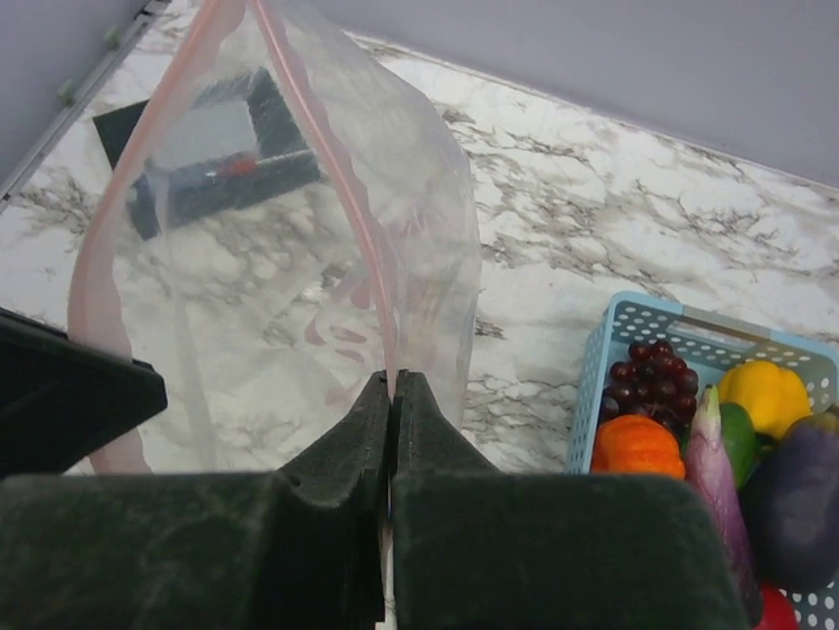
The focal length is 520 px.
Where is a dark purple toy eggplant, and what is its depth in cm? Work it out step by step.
Location: (791, 495)
Opposite edges: (789, 429), (789, 589)
Size in the image = 589 - 429 = 160 px
True size: about 11.8 cm
Distance = focal length * true size / size in the image = 520 * 11.8 / 160 = 38.4 cm
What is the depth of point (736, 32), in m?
0.513
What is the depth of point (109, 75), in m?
0.626
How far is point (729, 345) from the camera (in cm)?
47.9
